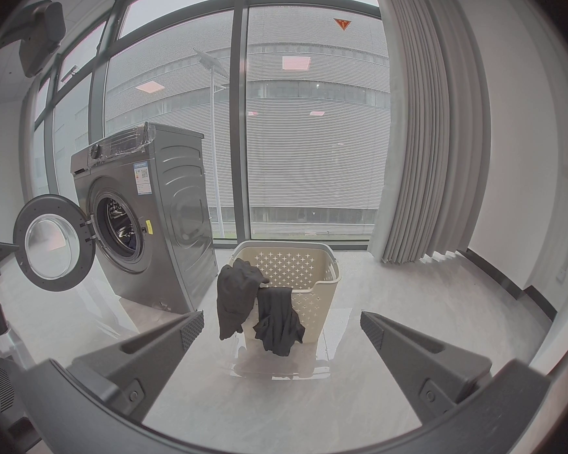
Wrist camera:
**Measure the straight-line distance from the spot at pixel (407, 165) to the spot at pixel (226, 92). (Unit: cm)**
About 128.4 cm

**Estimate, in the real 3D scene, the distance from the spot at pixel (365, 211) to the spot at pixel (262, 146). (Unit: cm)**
About 92.0 cm

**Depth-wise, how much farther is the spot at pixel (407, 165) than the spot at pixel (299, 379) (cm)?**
About 40.1 cm

